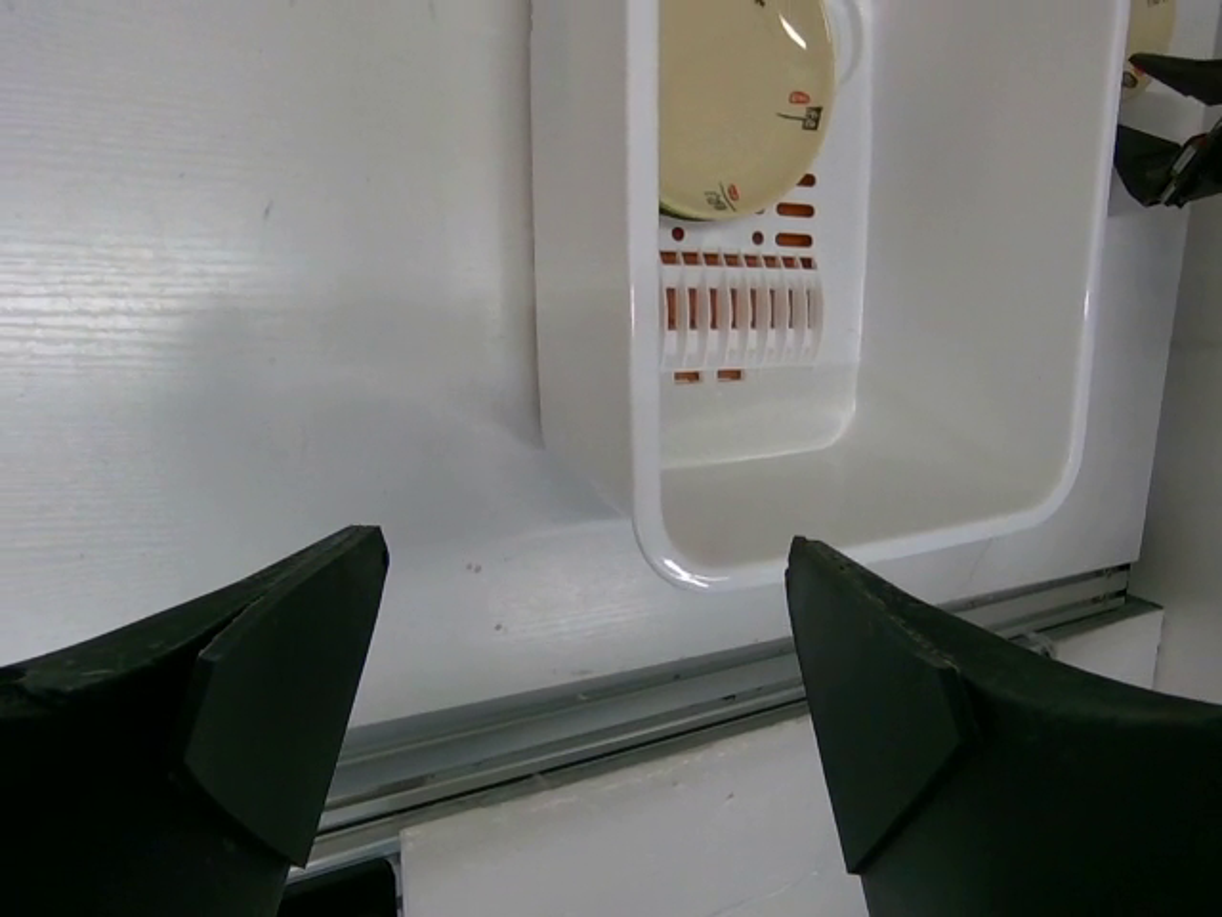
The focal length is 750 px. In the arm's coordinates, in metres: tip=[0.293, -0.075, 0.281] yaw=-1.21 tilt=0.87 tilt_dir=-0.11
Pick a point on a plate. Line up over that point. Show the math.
Plate: pixel (736, 96)
Going straight down, the gripper lands at: (352, 435)
Error right in the picture ≈ 0.189 m
Error up in the picture ≈ 0.178 m
Picture right, in the arm's axes = (cos(yaw), sin(yaw)) = (cos(-1.21), sin(-1.21)) = (0.353, -0.936)
Picture up, in the arm's axes = (-sin(yaw), cos(yaw)) = (0.936, 0.353)
Move = error right × picture right + error up × picture up = 0.189 × (0.353, -0.936) + 0.178 × (0.936, 0.353) = (0.233, -0.114) m
Goal = tip + move = (0.293, -0.075) + (0.233, -0.114) = (0.526, -0.189) m
Length of the move = √(0.233² + (-0.114)²) = 0.259 m
Lined up before moving (within 0.02 m)? 0.259 ≥ 0.02, so no
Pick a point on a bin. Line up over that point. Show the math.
Bin: pixel (592, 287)
Going straight down, the gripper lands at: (352, 435)
Error right in the picture ≈ 0.077 m
Error up in the picture ≈ 0.067 m
Picture right, in the arm's axes = (cos(yaw), sin(yaw)) = (cos(-1.21), sin(-1.21)) = (0.353, -0.936)
Picture up, in the arm's axes = (-sin(yaw), cos(yaw)) = (0.936, 0.353)
Move = error right × picture right + error up × picture up = 0.077 × (0.353, -0.936) + 0.067 × (0.936, 0.353) = (0.090, -0.048) m
Goal = tip + move = (0.293, -0.075) + (0.090, -0.048) = (0.383, -0.123) m
Length of the move = √(0.090² + (-0.048)²) = 0.102 m
Lined up before moving (within 0.02 m)? 0.102 ≥ 0.02, so no
